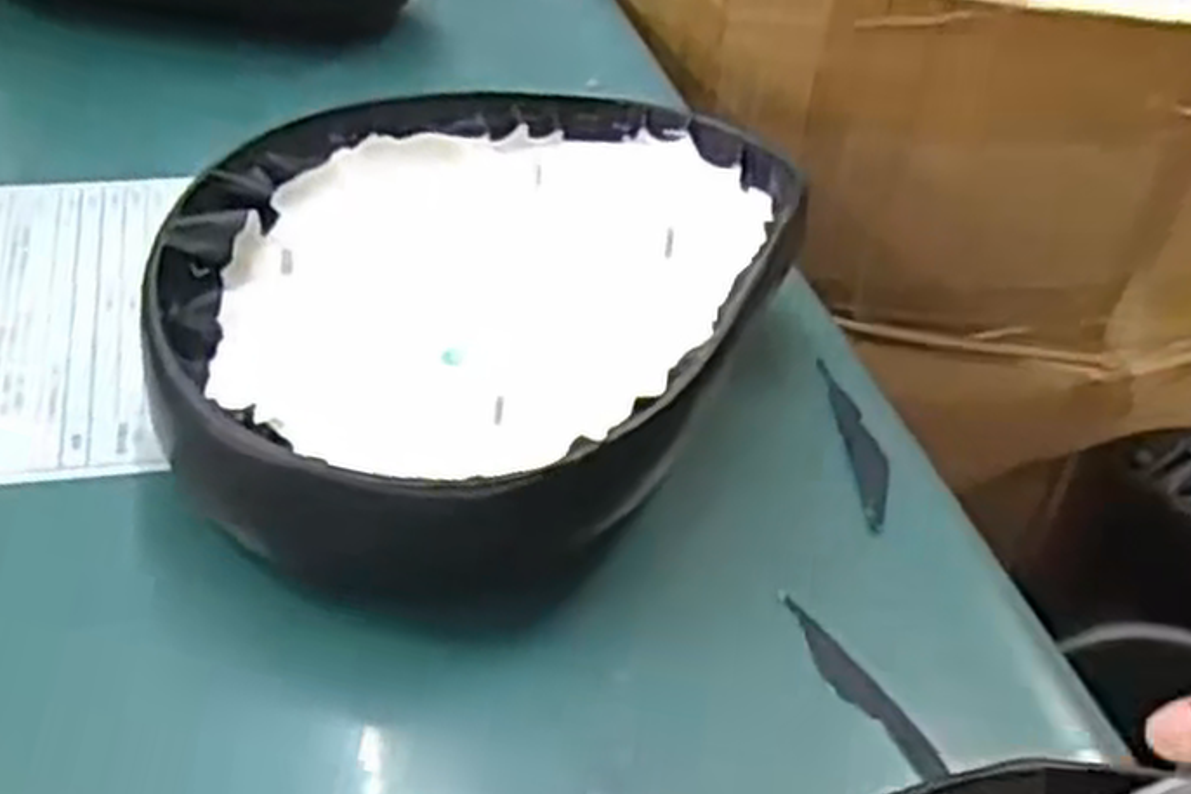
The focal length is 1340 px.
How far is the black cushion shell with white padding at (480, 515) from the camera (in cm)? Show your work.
Edges: (144, 266), (792, 262)
Actual span: about 26.1 cm
Span in pixels = sqrt((792 - 144)^2 + (266 - 262)^2) = 648 px
Depth = focal length * actual span / span in pixels = 1340 * 26.1 / 648 = 54.0 cm
